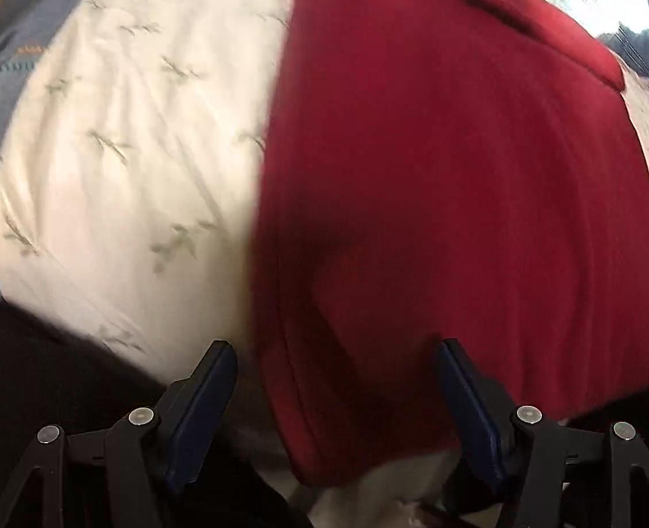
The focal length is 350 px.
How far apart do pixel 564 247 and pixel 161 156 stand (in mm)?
220

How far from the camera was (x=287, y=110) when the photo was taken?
0.160 meters

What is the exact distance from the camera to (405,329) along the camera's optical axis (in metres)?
0.145

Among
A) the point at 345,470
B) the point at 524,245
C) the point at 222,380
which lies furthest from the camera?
the point at 524,245

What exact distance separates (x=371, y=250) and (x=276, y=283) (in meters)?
0.042

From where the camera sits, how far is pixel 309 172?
15.3 centimetres

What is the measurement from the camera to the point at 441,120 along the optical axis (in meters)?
0.175

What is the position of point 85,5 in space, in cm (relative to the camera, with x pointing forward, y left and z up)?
(16.8, 18.5, 19.2)

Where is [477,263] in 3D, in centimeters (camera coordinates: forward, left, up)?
(15.8, -7.2, 0.0)

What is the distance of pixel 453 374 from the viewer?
104 millimetres

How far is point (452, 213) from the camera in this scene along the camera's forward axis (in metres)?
0.161

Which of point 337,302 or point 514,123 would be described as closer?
point 337,302

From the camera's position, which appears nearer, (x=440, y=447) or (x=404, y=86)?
(x=440, y=447)

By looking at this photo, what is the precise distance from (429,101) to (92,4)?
0.821ft

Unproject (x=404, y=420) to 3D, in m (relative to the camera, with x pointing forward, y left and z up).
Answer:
(0.142, -0.034, -0.068)

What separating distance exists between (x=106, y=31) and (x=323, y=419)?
0.256 metres

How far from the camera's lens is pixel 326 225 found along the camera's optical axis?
0.149 meters

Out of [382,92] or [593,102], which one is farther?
[593,102]

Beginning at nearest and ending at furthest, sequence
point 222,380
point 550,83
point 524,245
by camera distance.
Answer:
point 222,380 < point 524,245 < point 550,83

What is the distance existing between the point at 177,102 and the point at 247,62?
0.044 metres

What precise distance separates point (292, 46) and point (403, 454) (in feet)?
0.721

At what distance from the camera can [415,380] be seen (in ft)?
0.470

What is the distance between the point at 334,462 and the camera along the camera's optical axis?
134 millimetres
